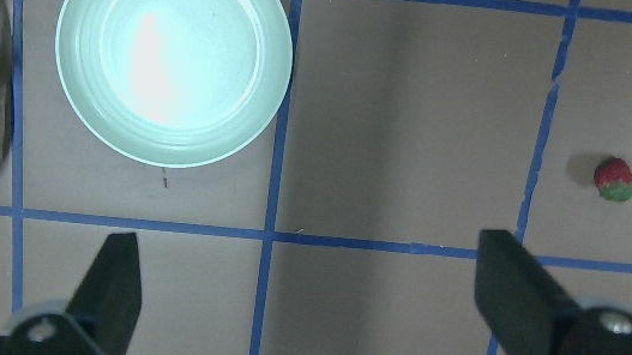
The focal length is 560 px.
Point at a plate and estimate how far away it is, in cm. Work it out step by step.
Location: (173, 47)
Endpoints: (58, 66), (290, 32)
Span in pixels = √((290 − 58)² + (66 − 32)²) = 234 px
Physical span ≈ 19.4 cm
Distance from the camera = focal length × physical span / span in pixels = 560 × 19.4 / 234 = 46.4 cm
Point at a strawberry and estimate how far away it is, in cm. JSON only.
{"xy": [614, 181], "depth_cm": 49.4}
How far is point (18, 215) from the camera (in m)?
0.524
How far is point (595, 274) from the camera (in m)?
0.541
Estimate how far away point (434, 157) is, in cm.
51.1
